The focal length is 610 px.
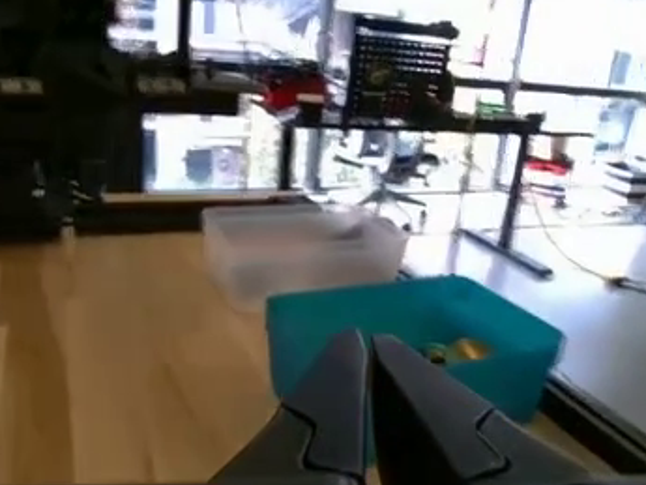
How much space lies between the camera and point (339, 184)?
3.814 meters

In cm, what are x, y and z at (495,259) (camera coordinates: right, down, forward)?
(100.4, 10.0, 354.3)

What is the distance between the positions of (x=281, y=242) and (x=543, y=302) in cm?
256.2

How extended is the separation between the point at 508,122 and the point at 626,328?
111.0 cm

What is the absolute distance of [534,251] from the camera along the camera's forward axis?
370.3 centimetres

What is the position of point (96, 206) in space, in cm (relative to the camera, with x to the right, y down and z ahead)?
(-29.1, -4.5, 77.7)

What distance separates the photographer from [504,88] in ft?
14.019

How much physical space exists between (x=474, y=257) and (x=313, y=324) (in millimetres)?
3192

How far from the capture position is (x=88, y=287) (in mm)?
578

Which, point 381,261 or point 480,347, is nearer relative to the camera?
point 480,347

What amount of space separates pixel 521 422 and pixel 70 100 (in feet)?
1.365

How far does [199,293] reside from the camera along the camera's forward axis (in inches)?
23.40

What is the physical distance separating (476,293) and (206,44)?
3302 millimetres

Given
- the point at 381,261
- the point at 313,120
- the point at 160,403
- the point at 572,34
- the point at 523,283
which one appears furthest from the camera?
the point at 572,34

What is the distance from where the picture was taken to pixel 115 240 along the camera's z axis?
0.710 m

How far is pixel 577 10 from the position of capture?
426.6 centimetres

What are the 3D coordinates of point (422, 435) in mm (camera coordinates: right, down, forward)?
(12, 23, 71)

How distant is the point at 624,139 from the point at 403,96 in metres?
2.850

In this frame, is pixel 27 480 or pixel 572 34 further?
pixel 572 34

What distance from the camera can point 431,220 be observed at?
12.571 feet

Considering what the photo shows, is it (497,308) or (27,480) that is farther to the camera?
(497,308)

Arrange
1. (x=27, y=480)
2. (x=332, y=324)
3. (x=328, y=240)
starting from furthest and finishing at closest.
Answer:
(x=328, y=240) → (x=332, y=324) → (x=27, y=480)

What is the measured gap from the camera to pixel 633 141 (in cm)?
467.2
